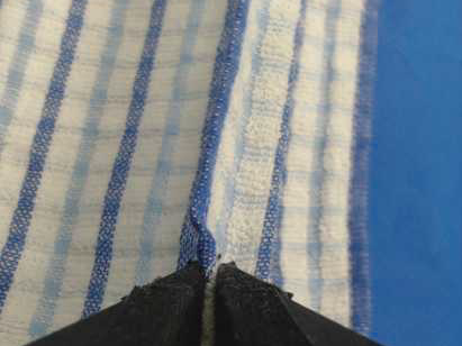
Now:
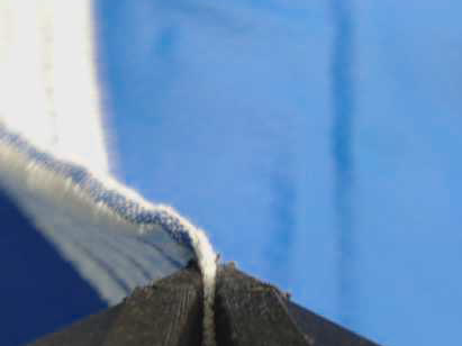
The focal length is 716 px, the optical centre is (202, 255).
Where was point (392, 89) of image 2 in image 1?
out of view
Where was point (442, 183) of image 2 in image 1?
out of view
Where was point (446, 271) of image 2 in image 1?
out of view
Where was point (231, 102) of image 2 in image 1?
out of view
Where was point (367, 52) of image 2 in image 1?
out of view
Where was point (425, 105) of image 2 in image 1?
out of view
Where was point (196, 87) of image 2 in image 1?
out of view
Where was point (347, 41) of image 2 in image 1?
out of view
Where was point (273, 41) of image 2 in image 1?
out of view
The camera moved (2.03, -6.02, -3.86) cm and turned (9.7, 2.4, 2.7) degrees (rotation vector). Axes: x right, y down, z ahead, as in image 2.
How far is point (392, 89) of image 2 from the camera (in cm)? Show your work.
Match in image 1: out of view, so can't triangulate
Depth by eye ≈ 36.2 cm
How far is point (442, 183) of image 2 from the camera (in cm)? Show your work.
Match in image 1: out of view, so can't triangulate
Depth by eye ≈ 34.2 cm
